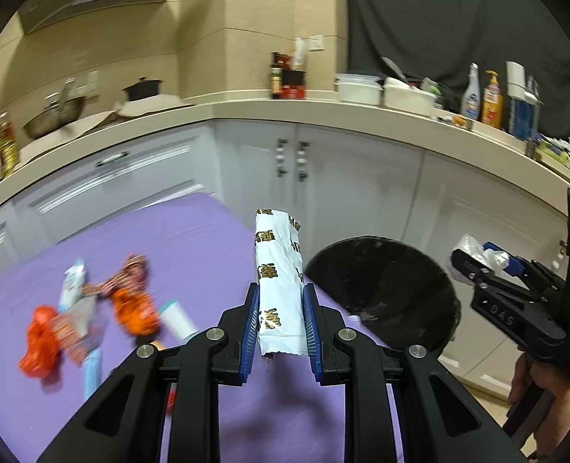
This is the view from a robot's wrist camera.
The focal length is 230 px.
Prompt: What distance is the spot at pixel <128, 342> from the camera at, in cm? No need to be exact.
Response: Looking through the camera, the spot at pixel <128, 342> is about 17 cm away.

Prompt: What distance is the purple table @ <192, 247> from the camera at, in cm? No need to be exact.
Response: Looking through the camera, the purple table @ <192, 247> is about 30 cm away.

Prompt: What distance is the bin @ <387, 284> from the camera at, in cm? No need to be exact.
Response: Looking through the camera, the bin @ <387, 284> is about 46 cm away.

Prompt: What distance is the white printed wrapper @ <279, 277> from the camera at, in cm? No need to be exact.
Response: Looking through the camera, the white printed wrapper @ <279, 277> is about 13 cm away.

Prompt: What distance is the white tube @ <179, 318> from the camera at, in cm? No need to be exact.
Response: Looking through the camera, the white tube @ <179, 318> is about 19 cm away.

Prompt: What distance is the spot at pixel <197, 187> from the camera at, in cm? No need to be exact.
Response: Looking through the camera, the spot at pixel <197, 187> is about 88 cm away.

